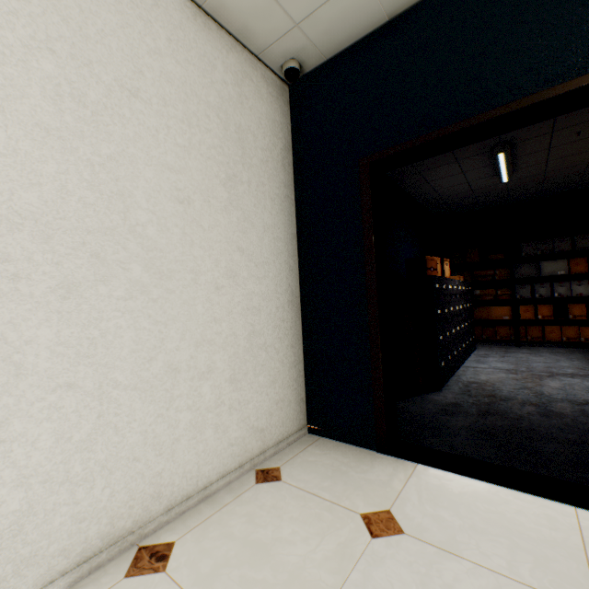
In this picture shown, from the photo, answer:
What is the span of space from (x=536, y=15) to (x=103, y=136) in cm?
231

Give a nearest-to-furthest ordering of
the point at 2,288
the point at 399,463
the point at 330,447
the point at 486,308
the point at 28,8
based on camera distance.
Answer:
the point at 2,288 < the point at 28,8 < the point at 399,463 < the point at 330,447 < the point at 486,308

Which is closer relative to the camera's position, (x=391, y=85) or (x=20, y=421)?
(x=20, y=421)

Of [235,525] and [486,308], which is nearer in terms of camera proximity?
[235,525]

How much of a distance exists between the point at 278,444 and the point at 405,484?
90cm

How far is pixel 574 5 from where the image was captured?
4.83ft

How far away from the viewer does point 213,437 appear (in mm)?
1764

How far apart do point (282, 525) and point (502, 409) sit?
2389 mm

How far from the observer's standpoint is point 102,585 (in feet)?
3.87

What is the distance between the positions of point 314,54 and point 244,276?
1818mm

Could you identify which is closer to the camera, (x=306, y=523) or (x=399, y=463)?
(x=306, y=523)

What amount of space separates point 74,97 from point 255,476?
7.35 feet

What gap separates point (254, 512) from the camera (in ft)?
5.10

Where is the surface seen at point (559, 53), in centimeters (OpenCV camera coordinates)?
(136, -123, 151)

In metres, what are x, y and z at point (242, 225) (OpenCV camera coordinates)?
(-0.36, -0.48, 2.05)

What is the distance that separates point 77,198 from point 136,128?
0.51 m

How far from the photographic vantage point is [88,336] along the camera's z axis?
1.29m

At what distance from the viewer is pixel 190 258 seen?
171 centimetres

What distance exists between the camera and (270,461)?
6.73 feet

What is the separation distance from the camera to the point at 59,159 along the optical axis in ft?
4.10

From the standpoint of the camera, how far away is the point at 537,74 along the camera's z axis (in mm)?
1562

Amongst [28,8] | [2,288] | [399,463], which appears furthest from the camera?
[399,463]

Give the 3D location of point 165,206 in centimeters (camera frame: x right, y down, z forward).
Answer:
(-71, -48, 161)
